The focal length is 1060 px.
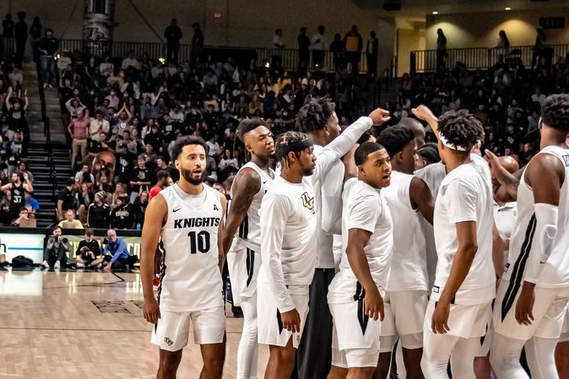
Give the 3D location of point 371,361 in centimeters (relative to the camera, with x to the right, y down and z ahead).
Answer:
(44, 87, 542)

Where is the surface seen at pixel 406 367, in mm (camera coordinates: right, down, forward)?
(664, 971, 5839)

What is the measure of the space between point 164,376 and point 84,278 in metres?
10.6

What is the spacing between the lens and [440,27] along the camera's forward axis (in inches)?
1219

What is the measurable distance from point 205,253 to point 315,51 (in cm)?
2360

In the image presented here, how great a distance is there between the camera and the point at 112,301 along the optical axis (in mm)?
13510

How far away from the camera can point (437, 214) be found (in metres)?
5.39

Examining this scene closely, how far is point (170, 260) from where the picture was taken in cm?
607

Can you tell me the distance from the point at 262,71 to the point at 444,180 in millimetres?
22333

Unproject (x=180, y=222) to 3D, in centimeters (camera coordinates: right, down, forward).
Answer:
(-60, 19, 606)

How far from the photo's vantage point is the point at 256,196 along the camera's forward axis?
6.65 m

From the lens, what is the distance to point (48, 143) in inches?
950

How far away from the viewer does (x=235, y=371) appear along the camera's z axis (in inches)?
339

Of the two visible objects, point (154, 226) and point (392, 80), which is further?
point (392, 80)

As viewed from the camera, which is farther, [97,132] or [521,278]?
[97,132]

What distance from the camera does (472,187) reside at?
5.27 m

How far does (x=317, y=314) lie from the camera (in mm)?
5794

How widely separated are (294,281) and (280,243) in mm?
242

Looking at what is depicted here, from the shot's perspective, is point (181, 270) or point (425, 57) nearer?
point (181, 270)

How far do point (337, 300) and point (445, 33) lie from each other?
26.5m

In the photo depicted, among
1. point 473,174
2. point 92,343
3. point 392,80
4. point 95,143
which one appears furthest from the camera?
point 392,80

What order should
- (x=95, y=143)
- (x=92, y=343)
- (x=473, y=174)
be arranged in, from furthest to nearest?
(x=95, y=143) → (x=92, y=343) → (x=473, y=174)

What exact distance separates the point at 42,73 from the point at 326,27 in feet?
29.3
